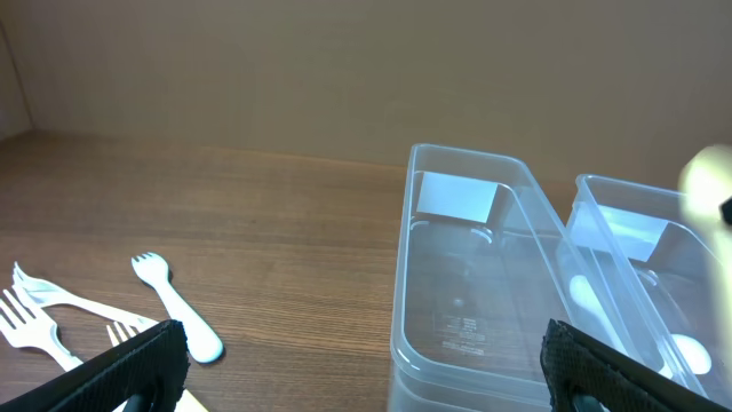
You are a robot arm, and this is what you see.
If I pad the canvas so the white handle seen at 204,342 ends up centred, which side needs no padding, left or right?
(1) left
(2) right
2
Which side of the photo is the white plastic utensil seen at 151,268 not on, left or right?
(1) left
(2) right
2
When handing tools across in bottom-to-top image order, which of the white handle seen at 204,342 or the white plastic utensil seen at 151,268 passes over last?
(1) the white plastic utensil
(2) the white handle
1
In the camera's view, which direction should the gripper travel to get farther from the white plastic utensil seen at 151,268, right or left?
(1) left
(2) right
2
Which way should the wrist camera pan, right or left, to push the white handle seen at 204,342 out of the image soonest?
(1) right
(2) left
1
